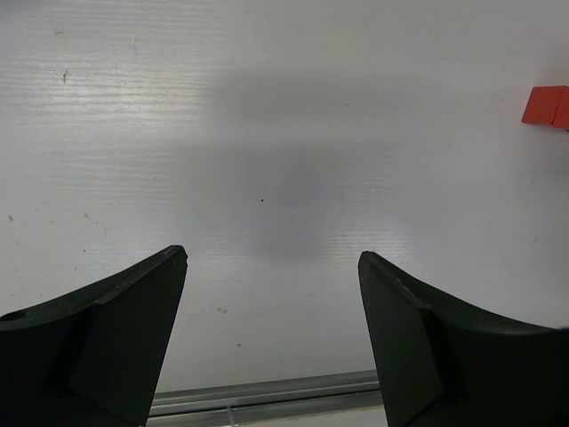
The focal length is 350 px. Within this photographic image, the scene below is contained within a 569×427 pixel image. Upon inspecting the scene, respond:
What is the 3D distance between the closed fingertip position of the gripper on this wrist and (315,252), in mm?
156

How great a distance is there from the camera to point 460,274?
0.337m

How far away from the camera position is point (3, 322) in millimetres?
68

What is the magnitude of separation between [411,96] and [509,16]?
0.097 metres

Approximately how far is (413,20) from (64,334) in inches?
11.40

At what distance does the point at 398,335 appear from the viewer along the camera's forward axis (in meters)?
0.097

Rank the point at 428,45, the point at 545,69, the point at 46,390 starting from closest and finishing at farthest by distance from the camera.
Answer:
the point at 46,390 → the point at 428,45 → the point at 545,69

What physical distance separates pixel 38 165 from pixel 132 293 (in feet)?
0.663

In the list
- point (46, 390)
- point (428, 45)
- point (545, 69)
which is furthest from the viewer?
point (545, 69)

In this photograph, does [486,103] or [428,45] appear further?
[486,103]

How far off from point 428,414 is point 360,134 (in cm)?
22.8

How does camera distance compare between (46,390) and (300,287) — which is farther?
(300,287)

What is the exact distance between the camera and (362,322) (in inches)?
13.13

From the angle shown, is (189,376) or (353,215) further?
(189,376)

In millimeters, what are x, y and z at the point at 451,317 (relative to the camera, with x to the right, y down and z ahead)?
(37, 22, 76)

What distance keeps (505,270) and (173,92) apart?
345 mm

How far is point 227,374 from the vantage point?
1.061 feet

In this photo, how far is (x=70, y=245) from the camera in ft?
0.863

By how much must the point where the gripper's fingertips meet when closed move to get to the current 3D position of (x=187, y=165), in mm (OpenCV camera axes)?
(-67, -55, 112)

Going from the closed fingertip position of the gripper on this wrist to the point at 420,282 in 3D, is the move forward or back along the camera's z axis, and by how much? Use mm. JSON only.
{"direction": "back", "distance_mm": 45}

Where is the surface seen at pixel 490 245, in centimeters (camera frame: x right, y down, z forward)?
(19.8, 2.8, 33.3)

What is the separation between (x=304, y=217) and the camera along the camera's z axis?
0.290 m

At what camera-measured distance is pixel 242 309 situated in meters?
0.306

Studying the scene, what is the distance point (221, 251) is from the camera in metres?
0.286

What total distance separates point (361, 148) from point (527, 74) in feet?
0.502

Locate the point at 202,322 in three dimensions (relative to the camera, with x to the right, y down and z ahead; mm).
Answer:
(-71, 92, 303)

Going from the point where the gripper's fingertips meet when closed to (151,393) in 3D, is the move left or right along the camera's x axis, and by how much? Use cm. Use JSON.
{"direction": "left", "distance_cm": 3.8}
